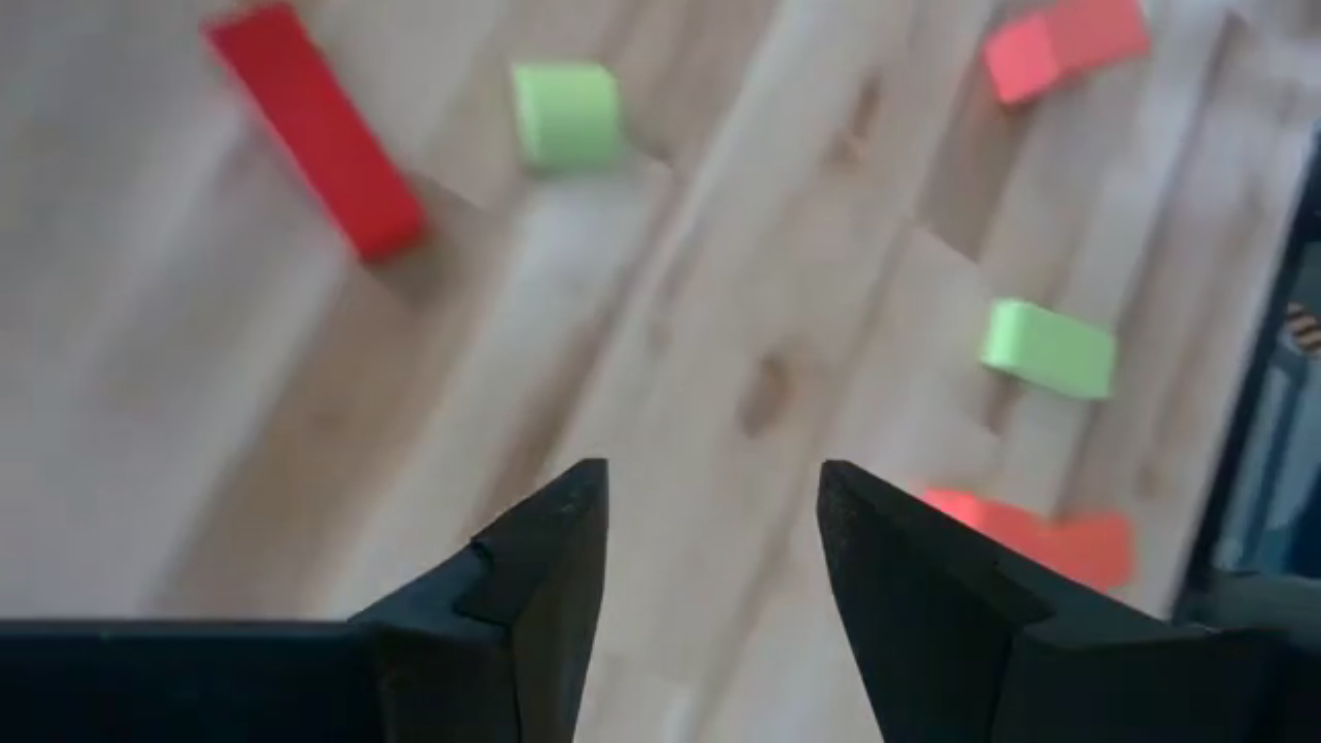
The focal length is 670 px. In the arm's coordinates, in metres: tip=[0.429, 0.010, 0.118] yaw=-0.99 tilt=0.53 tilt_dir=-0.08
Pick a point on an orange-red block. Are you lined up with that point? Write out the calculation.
Orange-red block: pixel (1080, 547)
Going straight down, the gripper lands at: (571, 456)
Gap right in the image ≈ 0.220 m
Gap up in the image ≈ -0.044 m
Image right, in the arm's axes = (cos(yaw), sin(yaw)) = (cos(-0.99), sin(-0.99)) = (0.549, -0.836)
Image up, in the arm's axes = (-sin(yaw), cos(yaw)) = (0.836, 0.549)
Move = gap right * image right + gap up * image up = 0.220 * (0.549, -0.836) + (-0.044) * (0.836, 0.549) = (0.084, -0.208) m
Goal = tip + move = (0.429, 0.010) + (0.084, -0.208) = (0.513, -0.198) m
Distance to move = sqrt(0.084^2 + (-0.208)^2) = 0.224 m
Lined up (within 0.02 m)? 0.224 >= 0.02, so no
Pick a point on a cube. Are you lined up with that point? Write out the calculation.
Cube: pixel (566, 93)
Going straight down, the gripper lands at: (571, 456)
Gap right in the image ≈ -0.006 m
Gap up in the image ≈ 0.119 m
Image right, in the arm's axes = (cos(yaw), sin(yaw)) = (cos(-0.99), sin(-0.99)) = (0.549, -0.836)
Image up, in the arm's axes = (-sin(yaw), cos(yaw)) = (0.836, 0.549)
Move = gap right * image right + gap up * image up = -0.006 * (0.549, -0.836) + 0.119 * (0.836, 0.549) = (0.096, 0.070) m
Goal = tip + move = (0.429, 0.010) + (0.096, 0.070) = (0.525, 0.080) m
Distance to move = sqrt(0.096^2 + 0.070^2) = 0.119 m
Lined up (within 0.02 m)? 0.119 >= 0.02, so no
